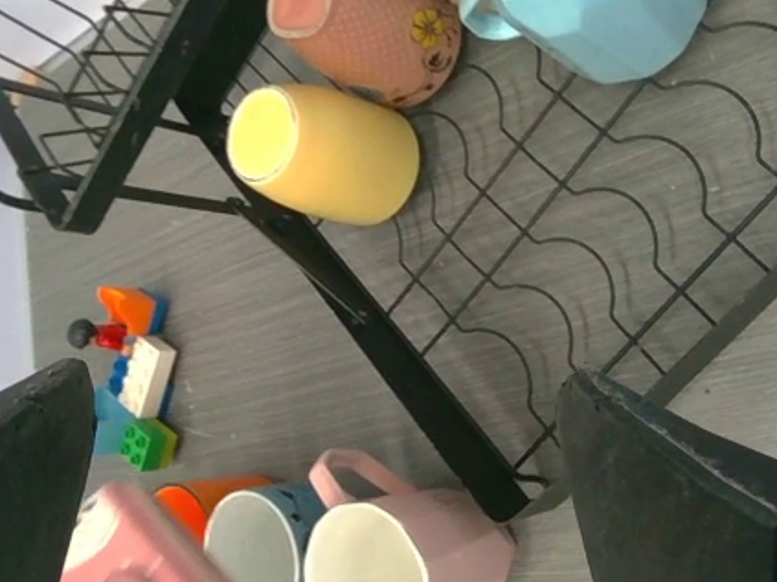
Q1. If the image were cropped to keep only x >= width / 2, would the part of the dish rack at 621,212 be cut out?
A1. no

Q2. After mirroring the image left-to-right, is the dish rack at 621,212 on the right or left side?
A2. left

